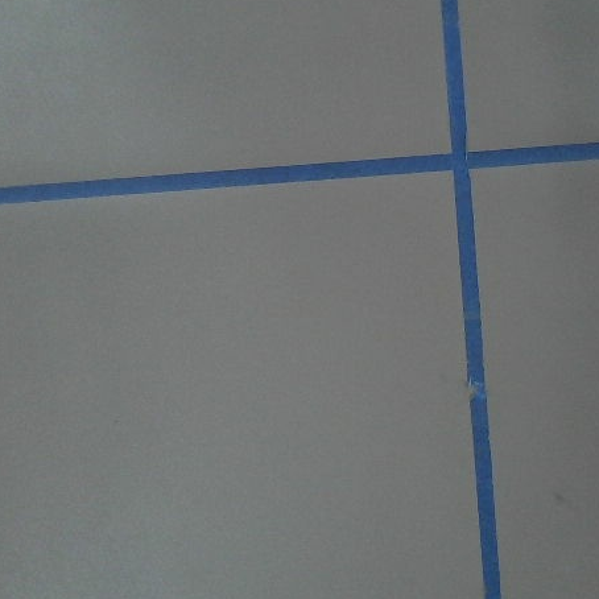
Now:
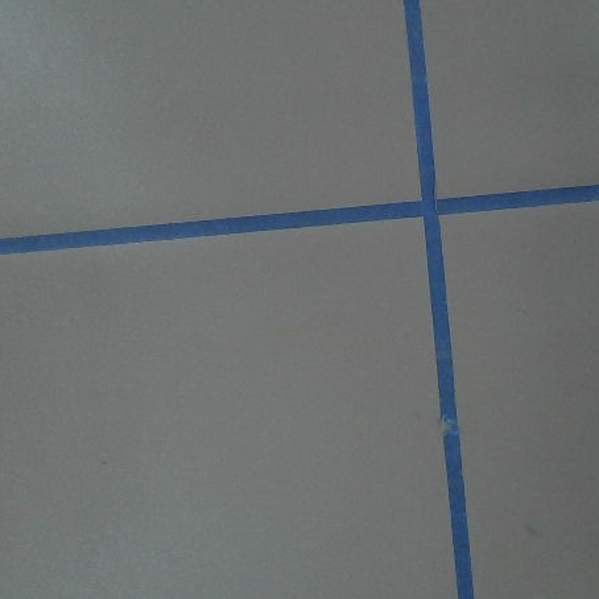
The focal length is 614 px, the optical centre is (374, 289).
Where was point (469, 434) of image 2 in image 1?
[496, 398]
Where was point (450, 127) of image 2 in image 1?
[483, 76]
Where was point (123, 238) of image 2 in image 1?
[138, 188]
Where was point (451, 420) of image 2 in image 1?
[479, 383]
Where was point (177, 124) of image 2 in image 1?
[196, 69]
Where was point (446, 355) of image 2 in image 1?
[474, 316]
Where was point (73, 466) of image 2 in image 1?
[84, 425]
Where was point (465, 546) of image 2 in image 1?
[490, 514]
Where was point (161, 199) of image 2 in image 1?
[178, 148]
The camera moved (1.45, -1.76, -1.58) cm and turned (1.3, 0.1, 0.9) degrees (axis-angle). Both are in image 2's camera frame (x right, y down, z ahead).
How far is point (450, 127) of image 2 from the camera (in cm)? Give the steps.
In image 1: (483, 76)
Lens distortion: small
With the camera's turn undone = (483, 76) rotated by (-1.3, -0.1, -0.9) degrees = (478, 90)
Disparity in y = 90 - 127 = -37 px
Pixels from centre = 90 - 289 = -199 px
Depth = (focal length * move down - pixels from centre * move ahead) / disparity = (614 * (-1.76) - (-199) * (-1.58)) / (-37) = (-1080.64 - 314.42) / (-37) = -1395.06 / (-37) = 37.7 cm
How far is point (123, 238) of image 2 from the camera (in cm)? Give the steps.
In image 1: (138, 188)
Lens distortion: small
With the camera's turn undone = (138, 188) rotated by (-1.3, -0.1, -0.9) degrees = (136, 206)
Disparity in y = 206 - 238 = -32 px
Pixels from centre = 206 - 289 = -83 px
Depth = (focal length * move down - pixels from centre * move ahead) / disparity = (614 * (-1.76) - (-83) * (-1.58)) / (-32) = (-1080.64 - 131.14) / (-32) = -1211.78 / (-32) = 37.9 cm
